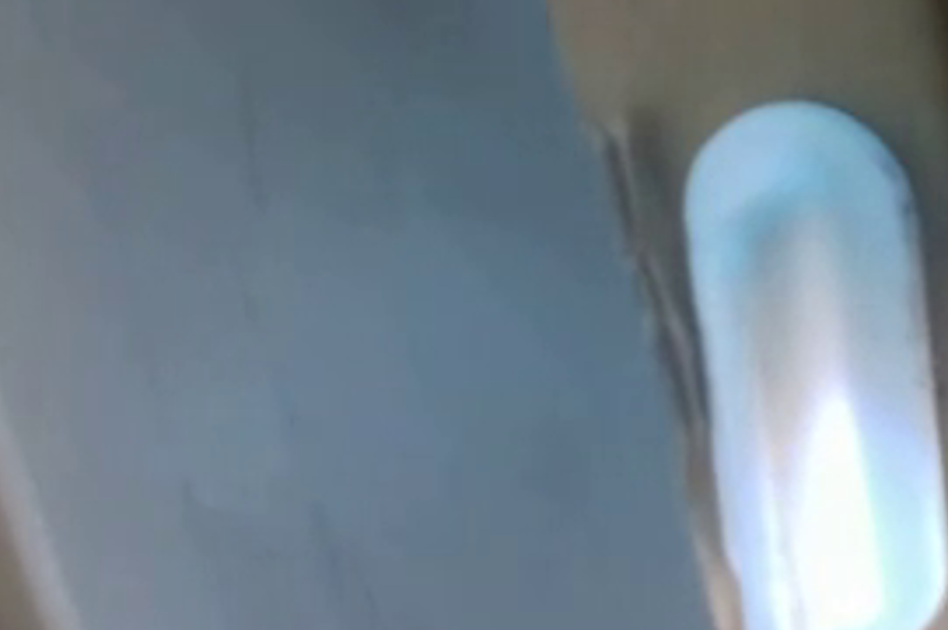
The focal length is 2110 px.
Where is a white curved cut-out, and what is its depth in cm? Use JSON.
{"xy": [799, 204], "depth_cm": 13.1}
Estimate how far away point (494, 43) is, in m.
0.149
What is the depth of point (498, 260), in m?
0.154
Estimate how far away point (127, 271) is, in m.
0.172
